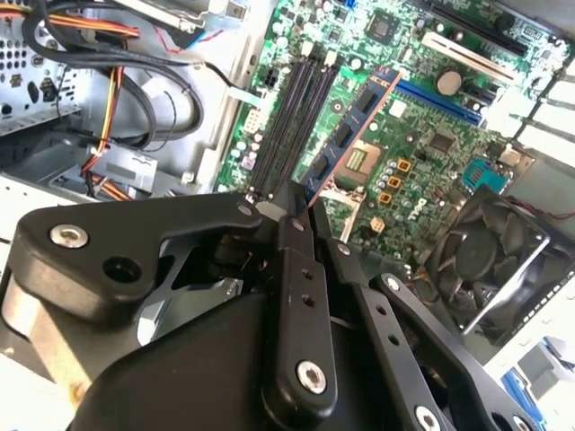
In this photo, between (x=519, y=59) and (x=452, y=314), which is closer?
(x=452, y=314)

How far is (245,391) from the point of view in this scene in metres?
0.06

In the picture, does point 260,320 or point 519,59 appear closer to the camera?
point 260,320

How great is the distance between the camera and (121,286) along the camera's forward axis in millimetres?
65

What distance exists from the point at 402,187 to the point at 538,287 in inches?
5.97

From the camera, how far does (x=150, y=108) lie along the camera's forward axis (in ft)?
1.03

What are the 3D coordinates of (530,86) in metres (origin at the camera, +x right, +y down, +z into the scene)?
(0.213, -0.113, 0.308)

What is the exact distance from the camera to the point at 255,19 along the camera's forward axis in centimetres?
30.2

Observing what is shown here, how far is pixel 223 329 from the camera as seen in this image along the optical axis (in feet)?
0.24

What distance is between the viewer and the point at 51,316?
0.06 meters

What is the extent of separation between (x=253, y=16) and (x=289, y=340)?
0.996 ft

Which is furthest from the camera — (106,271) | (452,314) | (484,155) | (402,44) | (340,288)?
(484,155)

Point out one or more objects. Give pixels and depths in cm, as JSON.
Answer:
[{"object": "ram", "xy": [352, 130], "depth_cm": 14.6}, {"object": "fan", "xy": [490, 256], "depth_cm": 26.2}]

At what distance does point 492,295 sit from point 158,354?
249mm

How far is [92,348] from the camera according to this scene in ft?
0.20

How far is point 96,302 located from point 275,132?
0.921ft

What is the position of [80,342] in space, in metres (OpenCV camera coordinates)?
(-0.036, 0.022, 0.061)

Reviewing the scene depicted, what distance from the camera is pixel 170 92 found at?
1.078 feet
